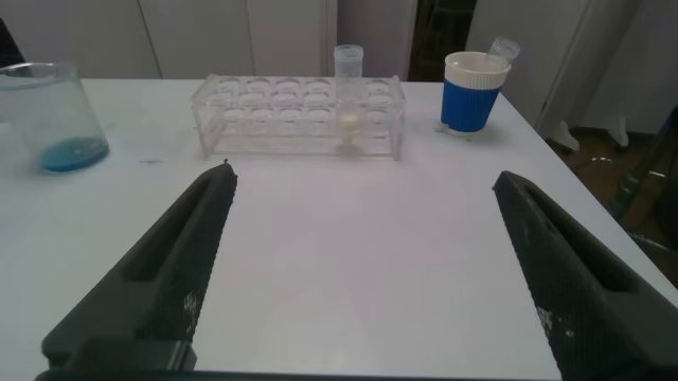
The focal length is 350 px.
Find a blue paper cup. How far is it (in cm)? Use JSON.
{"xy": [464, 83], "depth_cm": 40.8}
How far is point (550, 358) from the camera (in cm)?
23.3
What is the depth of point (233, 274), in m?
0.285
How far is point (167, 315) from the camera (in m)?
0.078
